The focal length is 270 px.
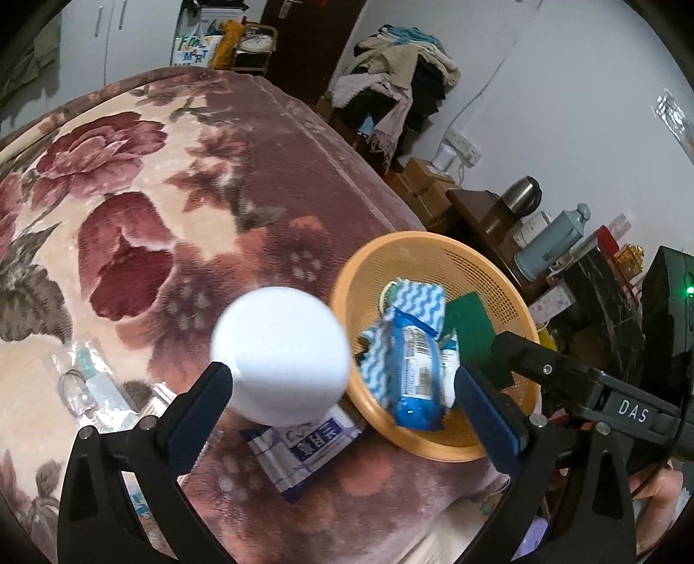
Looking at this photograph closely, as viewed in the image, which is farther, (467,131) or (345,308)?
(467,131)

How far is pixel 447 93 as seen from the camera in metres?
1.203

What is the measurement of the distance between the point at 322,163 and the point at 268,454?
0.512 m

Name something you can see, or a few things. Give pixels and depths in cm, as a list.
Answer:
- blanket (130,174): 35.0 cm
- white ball (281,354): 16.5 cm
- small blue-and-white sachet (304,451): 23.9 cm

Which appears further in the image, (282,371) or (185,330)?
(185,330)

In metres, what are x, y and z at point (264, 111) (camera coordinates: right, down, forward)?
(-0.221, -0.488, 0.586)

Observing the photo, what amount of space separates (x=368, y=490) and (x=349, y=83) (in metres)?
1.661

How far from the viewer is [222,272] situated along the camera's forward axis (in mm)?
314

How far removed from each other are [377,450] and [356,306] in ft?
0.567

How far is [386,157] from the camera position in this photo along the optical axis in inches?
53.95

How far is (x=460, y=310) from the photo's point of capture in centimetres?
35.7

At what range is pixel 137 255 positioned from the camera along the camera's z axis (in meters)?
0.288

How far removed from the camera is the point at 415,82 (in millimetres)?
1074

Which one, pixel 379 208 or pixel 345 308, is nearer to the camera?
pixel 345 308

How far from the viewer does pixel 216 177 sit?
40.6cm

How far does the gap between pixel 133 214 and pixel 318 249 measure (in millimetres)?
314

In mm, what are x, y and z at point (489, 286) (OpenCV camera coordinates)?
(207, -5, 349)

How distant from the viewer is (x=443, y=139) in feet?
4.502
